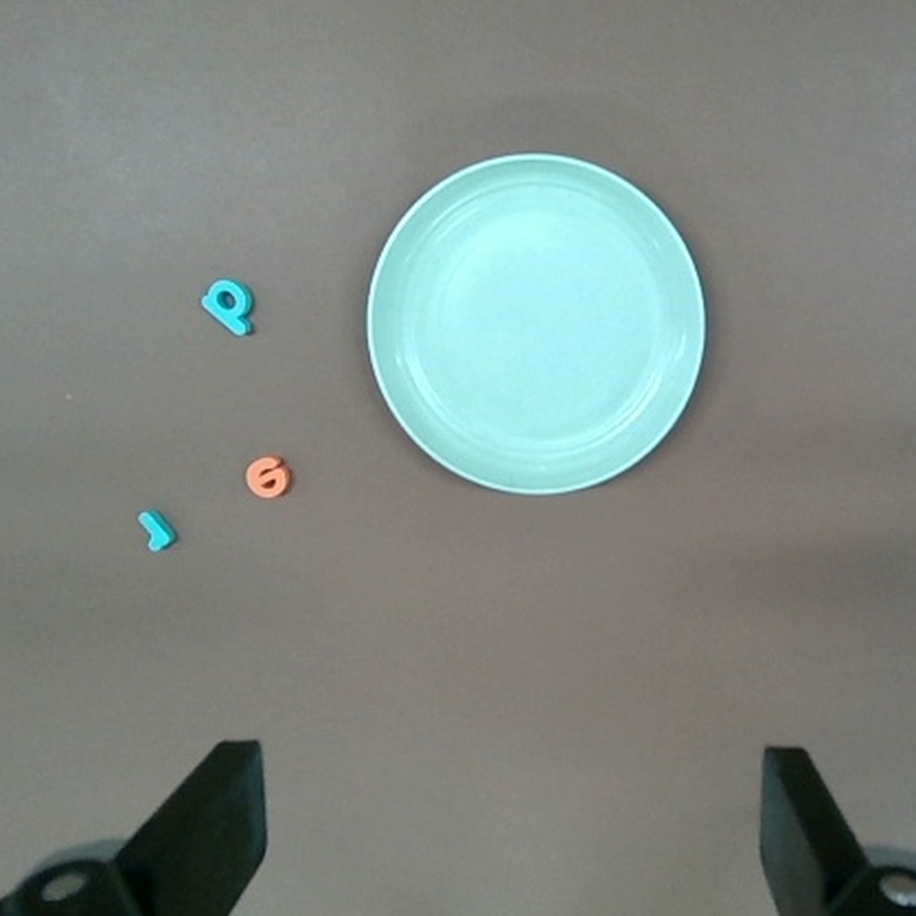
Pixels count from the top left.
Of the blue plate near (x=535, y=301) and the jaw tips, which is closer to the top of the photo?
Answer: The blue plate near (x=535, y=301) is closer to the top edge than the jaw tips.
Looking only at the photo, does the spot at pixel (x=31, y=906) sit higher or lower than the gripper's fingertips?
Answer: In the photo, the spot at pixel (x=31, y=906) appears lower than the gripper's fingertips.
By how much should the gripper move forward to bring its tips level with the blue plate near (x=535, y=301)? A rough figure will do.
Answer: 37 centimetres.
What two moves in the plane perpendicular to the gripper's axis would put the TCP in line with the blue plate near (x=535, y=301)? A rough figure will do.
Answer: Left by 1 centimetre, up by 11 centimetres.
